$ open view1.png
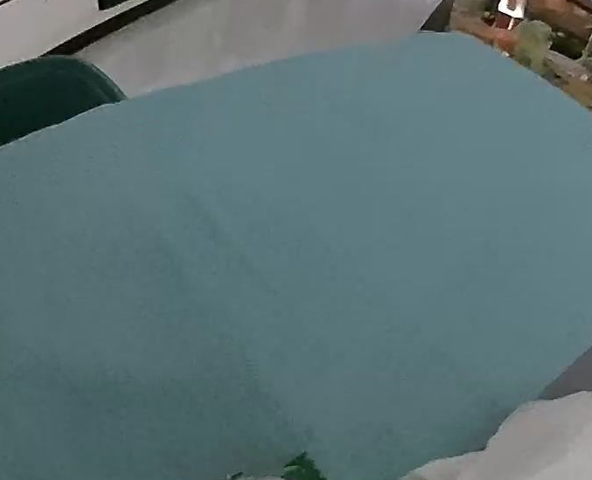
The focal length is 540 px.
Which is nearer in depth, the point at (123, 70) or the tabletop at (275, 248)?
the tabletop at (275, 248)

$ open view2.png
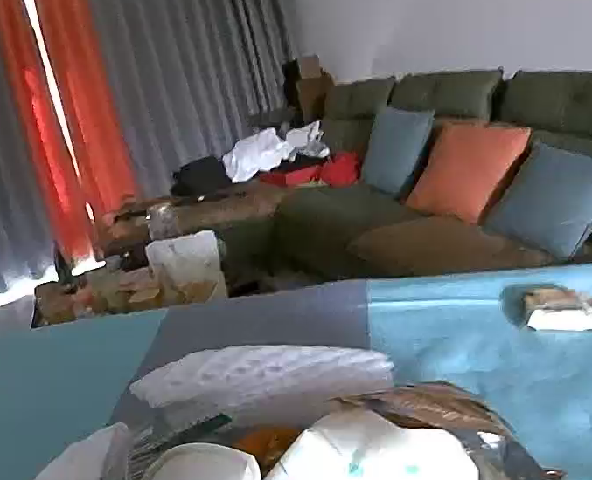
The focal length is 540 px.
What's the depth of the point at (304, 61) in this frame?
approx. 370.4 centimetres

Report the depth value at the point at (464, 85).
approx. 218.4 centimetres

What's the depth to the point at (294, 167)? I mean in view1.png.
approx. 23.5 centimetres

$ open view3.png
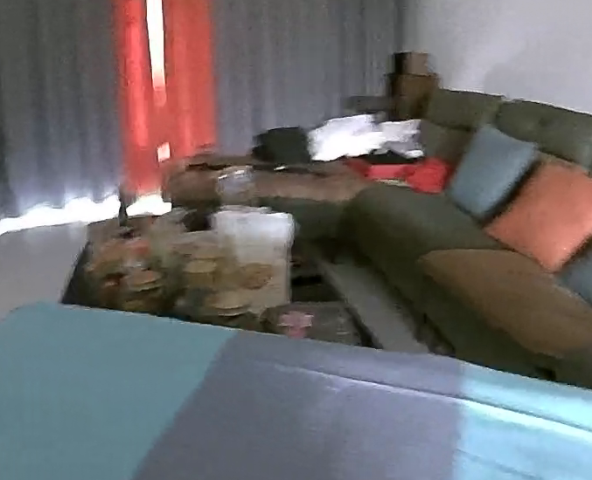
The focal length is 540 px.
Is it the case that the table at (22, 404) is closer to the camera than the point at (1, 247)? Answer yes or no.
yes

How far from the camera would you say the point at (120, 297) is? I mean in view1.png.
approx. 17.2 centimetres

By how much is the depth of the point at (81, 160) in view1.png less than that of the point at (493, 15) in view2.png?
195.2 centimetres

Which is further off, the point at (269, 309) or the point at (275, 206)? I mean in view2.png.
the point at (275, 206)

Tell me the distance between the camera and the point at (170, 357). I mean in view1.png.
approx. 15.8 centimetres

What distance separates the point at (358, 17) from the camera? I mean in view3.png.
approx. 371.7 centimetres

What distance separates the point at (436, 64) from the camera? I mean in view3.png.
approx. 353.9 centimetres

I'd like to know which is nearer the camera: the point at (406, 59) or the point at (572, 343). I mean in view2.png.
the point at (572, 343)

